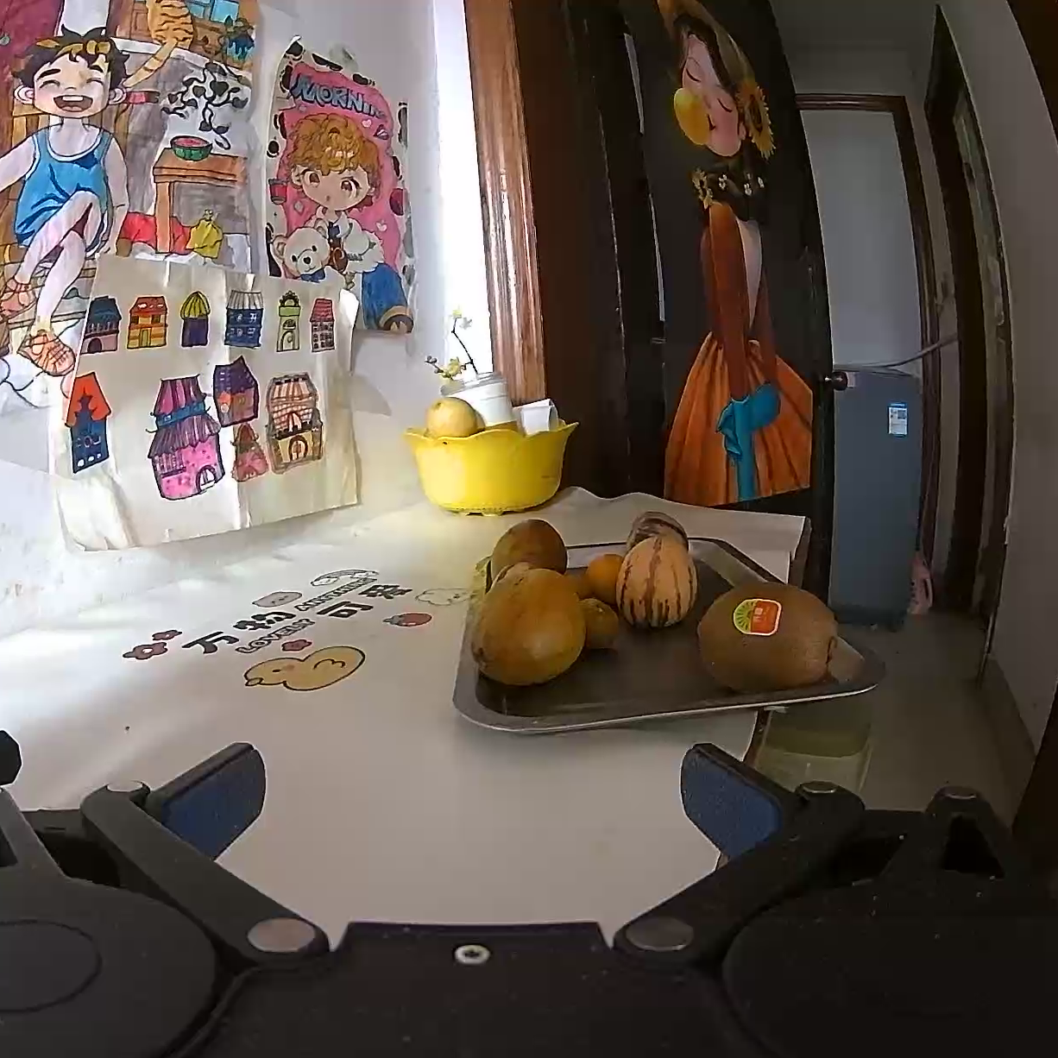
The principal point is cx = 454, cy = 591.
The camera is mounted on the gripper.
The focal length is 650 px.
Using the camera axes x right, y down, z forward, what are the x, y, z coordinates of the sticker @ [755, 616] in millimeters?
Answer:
(122, 10, 259)
